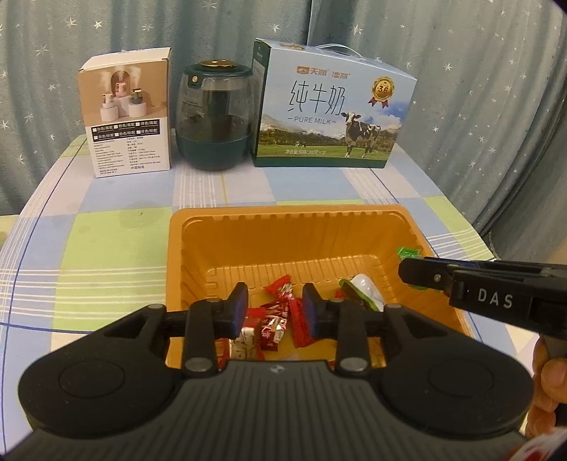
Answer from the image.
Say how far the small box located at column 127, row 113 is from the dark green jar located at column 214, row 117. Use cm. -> 13.1 centimetres
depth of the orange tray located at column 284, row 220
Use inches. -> 10.5 inches
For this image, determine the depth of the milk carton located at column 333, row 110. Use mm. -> 395 millimetres
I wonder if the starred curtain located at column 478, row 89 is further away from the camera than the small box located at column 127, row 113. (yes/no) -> Yes
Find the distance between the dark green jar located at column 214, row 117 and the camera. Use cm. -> 34.1 centimetres
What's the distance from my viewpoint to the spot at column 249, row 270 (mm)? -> 287 millimetres
